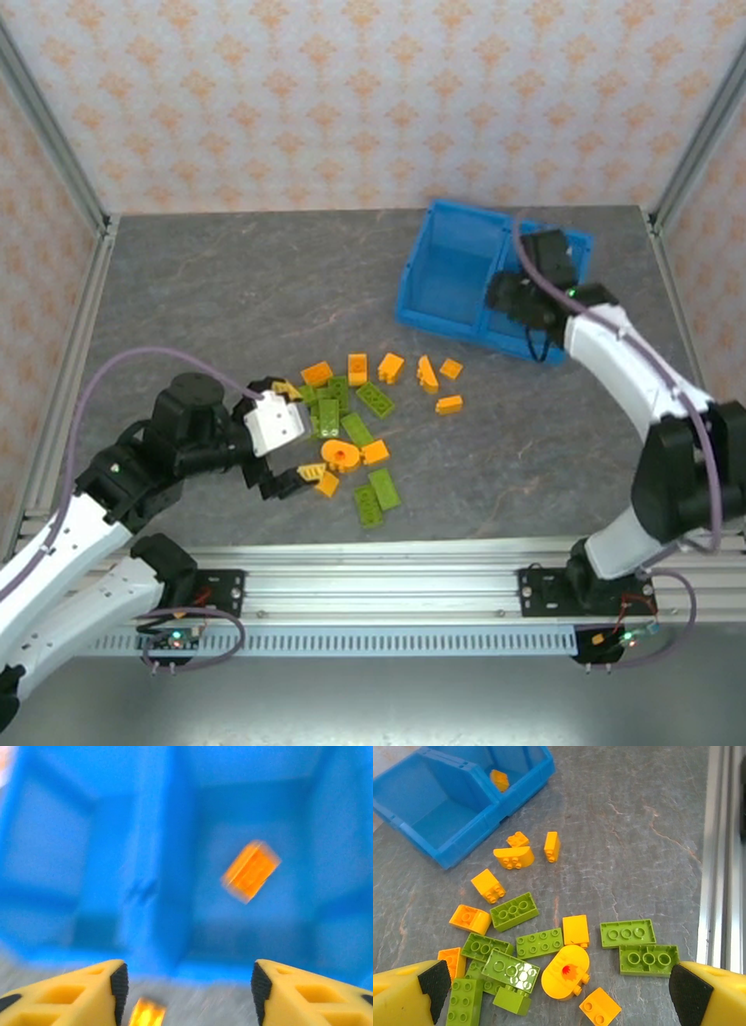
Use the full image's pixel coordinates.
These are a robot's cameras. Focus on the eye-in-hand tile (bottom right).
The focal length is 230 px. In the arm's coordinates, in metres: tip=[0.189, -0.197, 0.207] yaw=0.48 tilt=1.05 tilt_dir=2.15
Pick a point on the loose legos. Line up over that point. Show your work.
Loose legos: pixel (537, 941)
Where the gripper would land: (590, 1012)
Offset right in the image ≈ -0.067 m
Offset up in the image ≈ 0.087 m
Image right, in the arm's axes = (cos(yaw), sin(yaw)) = (cos(0.48), sin(0.48)) = (0.887, 0.462)
Image up, in the arm's axes = (-sin(yaw), cos(yaw)) = (-0.462, 0.887)
Move = offset right × image right + offset up × image up = -0.067 × (0.887, 0.462) + 0.087 × (-0.462, 0.887) = (-0.100, 0.046) m
New position = tip + move = (0.189, -0.197) + (-0.100, 0.046) = (0.089, -0.151) m
Length of the move = √((-0.100)² + 0.046²) = 0.110 m
Already lined up (within 0.02 m)? 0.110 ≥ 0.02, so no
